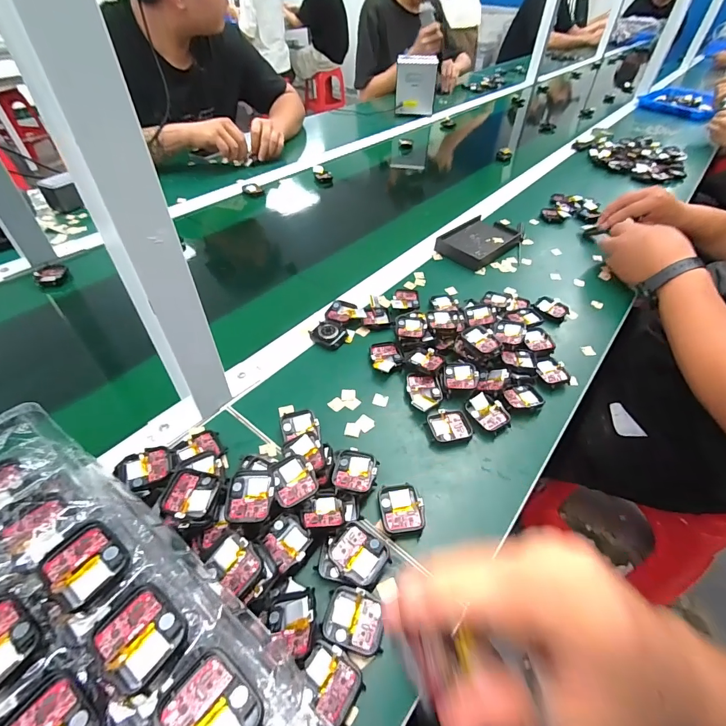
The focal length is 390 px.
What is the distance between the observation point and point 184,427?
1.312ft

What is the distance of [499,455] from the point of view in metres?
0.396

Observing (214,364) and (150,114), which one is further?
(150,114)

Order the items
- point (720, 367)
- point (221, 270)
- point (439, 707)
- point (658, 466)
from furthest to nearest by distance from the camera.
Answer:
point (221, 270) → point (658, 466) → point (720, 367) → point (439, 707)

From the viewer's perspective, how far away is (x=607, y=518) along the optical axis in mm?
1086

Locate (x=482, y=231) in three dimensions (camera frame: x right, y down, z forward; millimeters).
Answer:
(213, -234, 689)

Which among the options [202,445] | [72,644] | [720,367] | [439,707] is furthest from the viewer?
[720,367]

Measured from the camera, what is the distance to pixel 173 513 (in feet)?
0.990

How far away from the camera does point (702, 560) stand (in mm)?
731

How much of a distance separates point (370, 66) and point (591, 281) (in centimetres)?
136.9

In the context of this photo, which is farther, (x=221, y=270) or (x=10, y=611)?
(x=221, y=270)

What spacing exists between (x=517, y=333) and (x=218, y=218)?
3.438 ft

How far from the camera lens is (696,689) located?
0.172m

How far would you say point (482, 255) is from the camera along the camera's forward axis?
639 millimetres

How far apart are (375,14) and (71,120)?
1.677 metres

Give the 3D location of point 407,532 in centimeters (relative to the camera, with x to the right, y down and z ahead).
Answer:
(3.8, 14.6, 33.5)

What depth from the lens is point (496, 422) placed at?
41.4 centimetres

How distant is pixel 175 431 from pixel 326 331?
0.684 feet

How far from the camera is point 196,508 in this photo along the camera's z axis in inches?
11.98

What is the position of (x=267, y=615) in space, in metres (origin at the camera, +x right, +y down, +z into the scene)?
(-0.069, 0.183, 0.281)

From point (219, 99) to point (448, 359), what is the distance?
994 millimetres

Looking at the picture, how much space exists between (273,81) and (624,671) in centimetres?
137.5

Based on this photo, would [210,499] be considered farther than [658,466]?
No
